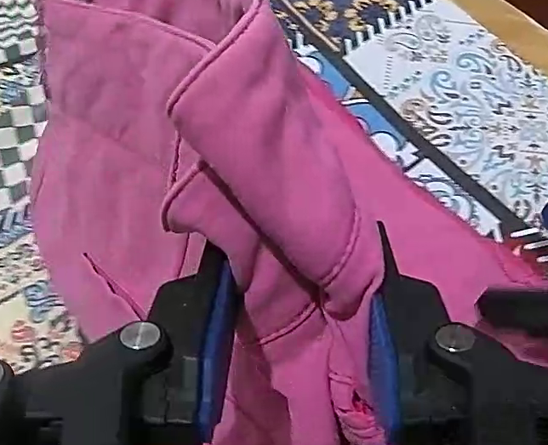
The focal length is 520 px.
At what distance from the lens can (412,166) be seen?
30.3 cm

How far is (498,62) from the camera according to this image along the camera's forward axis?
1.058 feet

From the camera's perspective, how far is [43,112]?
13.50 inches

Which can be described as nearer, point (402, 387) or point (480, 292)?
point (402, 387)

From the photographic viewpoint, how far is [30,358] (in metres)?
0.241

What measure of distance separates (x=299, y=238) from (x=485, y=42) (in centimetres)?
29.3

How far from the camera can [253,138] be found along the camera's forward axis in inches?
4.02

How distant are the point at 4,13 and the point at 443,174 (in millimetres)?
451

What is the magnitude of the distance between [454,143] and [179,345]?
25.5 centimetres

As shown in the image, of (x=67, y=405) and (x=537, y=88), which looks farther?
(x=537, y=88)

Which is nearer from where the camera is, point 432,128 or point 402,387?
point 402,387

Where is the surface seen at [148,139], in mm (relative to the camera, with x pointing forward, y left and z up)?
(125, 31, 20)

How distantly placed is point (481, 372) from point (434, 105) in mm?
272

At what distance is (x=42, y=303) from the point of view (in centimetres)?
26.4

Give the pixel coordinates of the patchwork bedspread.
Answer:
[483, 85]

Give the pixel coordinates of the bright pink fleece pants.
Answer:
(160, 155)

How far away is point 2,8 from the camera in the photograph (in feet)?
1.529

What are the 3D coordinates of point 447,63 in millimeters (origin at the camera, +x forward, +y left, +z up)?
(331, -119, 106)

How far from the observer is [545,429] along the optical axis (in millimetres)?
69
